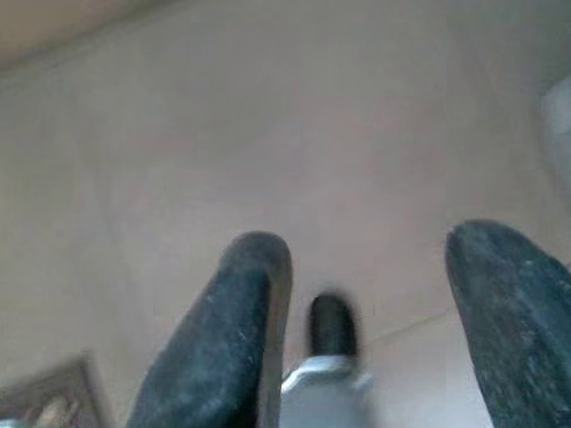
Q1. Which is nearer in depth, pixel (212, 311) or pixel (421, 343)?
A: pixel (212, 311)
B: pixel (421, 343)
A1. A

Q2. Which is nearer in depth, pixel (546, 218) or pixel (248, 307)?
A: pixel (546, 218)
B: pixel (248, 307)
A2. B

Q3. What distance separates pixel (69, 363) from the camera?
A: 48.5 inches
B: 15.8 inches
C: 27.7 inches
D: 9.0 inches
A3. C

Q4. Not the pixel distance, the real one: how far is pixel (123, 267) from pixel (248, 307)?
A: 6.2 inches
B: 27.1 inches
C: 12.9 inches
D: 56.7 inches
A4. B

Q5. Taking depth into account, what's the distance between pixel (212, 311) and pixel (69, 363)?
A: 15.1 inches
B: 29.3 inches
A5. B

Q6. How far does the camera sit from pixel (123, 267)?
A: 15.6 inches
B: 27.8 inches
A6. B

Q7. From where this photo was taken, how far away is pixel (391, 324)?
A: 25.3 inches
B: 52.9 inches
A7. A

